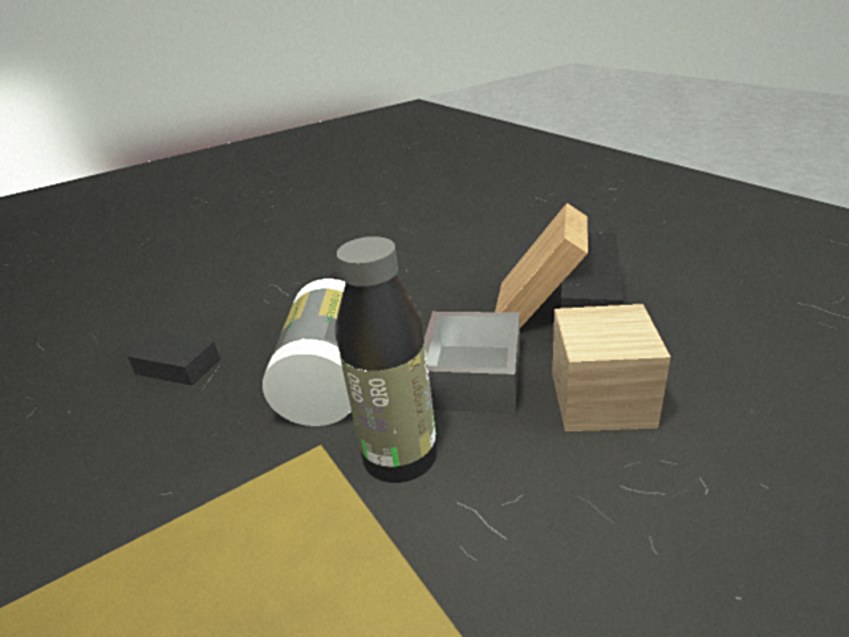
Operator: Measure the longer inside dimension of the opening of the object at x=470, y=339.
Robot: 0.063 m
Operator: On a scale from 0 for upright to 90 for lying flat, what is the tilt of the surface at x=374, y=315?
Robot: 22°
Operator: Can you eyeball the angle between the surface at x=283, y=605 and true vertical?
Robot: 90°
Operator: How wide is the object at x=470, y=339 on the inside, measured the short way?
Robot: 0.055 m
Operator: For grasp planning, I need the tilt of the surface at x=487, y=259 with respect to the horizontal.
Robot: 0°
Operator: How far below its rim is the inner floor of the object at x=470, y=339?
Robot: 0.029 m
